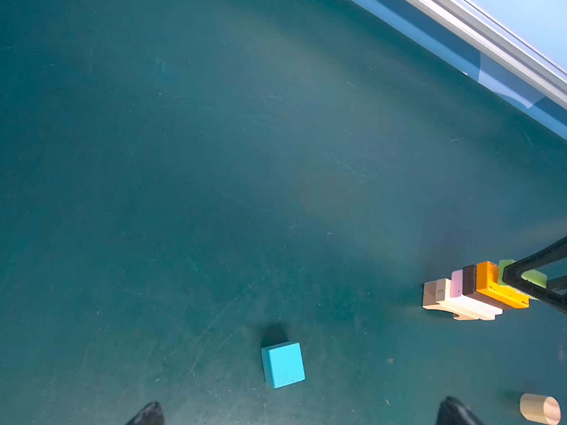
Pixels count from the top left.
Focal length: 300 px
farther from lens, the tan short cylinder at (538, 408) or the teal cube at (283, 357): the tan short cylinder
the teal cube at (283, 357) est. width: 3.4 cm
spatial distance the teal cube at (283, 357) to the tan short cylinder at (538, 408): 33.4 cm
